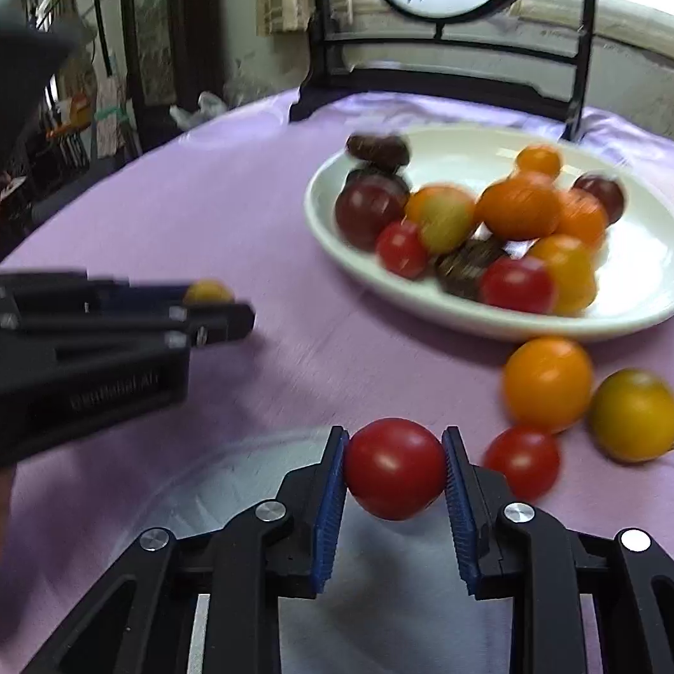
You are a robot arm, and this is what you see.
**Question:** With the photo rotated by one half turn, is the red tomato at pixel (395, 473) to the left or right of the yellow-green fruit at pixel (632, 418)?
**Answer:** right

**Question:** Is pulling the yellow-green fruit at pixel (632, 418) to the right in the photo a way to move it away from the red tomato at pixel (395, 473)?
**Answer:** yes

